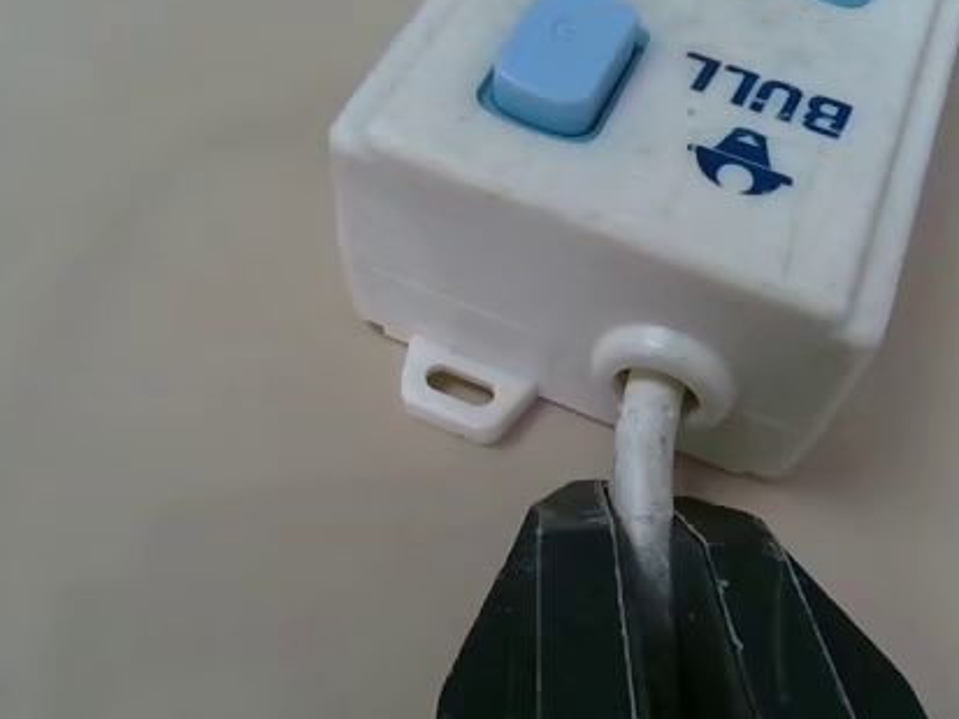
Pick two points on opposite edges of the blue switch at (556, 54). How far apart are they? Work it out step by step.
Physical size ≈ 1.3 cm
Edges: (511, 31), (618, 87)
Size in the image = √((618 − 511)² + (87 − 31)²) = 121 px
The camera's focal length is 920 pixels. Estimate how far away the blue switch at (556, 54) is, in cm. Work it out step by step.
Distance = focal length × physical size ÷ size in the image = 920 × 1.3 ÷ 121 = 9.9 cm
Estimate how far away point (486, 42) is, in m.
0.100
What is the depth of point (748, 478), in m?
0.121
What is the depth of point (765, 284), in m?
0.093
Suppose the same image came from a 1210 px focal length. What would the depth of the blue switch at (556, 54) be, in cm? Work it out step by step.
Distance = focal length × physical size ÷ size in the image = 1210 × 1.3 ÷ 121 = 13.0 cm
